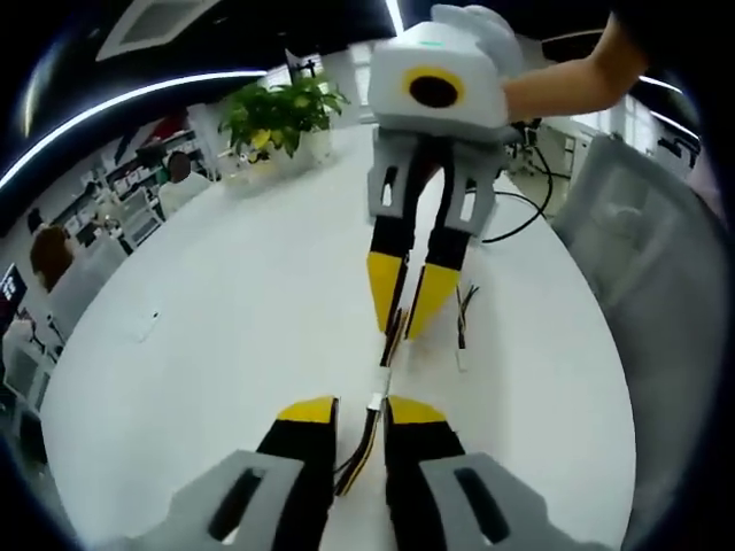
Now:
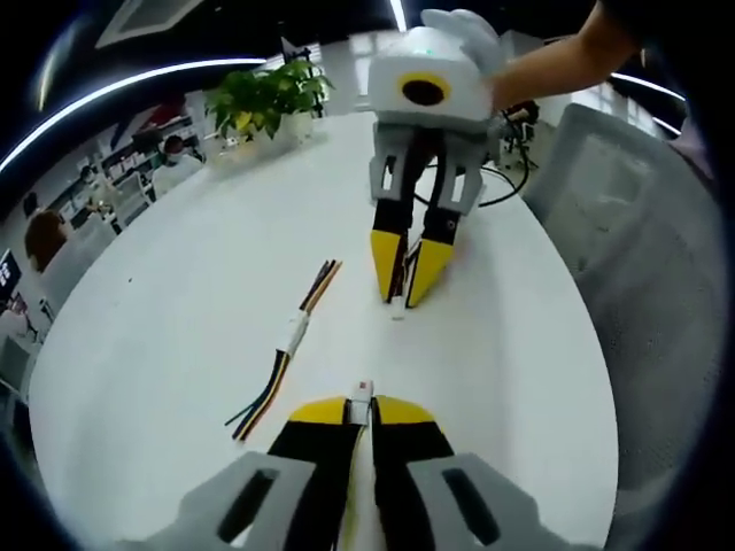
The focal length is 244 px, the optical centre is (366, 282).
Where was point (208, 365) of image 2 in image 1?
hidden
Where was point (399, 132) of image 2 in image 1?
moved
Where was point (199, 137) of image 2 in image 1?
[203, 151]
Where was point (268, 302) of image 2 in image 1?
[336, 353]
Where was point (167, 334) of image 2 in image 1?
[216, 386]
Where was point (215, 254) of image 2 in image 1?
[255, 292]
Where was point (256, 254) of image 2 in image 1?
[307, 296]
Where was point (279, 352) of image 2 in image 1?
[366, 409]
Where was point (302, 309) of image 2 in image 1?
[380, 362]
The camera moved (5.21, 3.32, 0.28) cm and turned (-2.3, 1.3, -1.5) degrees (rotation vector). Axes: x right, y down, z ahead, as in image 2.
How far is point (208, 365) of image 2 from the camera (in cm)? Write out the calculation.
In image 1: hidden, so can't triangulate
Depth by eye: about 15.0 cm
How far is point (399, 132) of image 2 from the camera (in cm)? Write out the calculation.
In image 1: it moved, so can't triangulate
Depth by eye: about 14.7 cm
